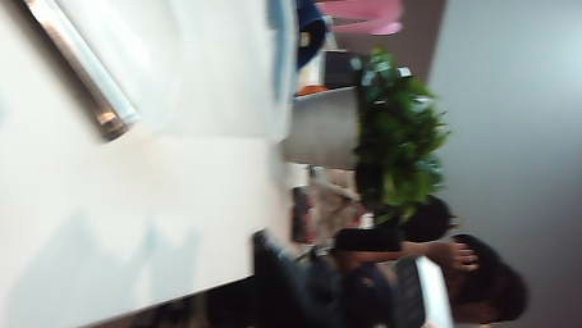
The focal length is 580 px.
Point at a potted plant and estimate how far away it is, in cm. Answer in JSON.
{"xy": [380, 130], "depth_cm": 94.3}
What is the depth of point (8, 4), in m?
0.301
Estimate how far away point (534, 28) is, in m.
3.136
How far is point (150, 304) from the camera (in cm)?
45.7
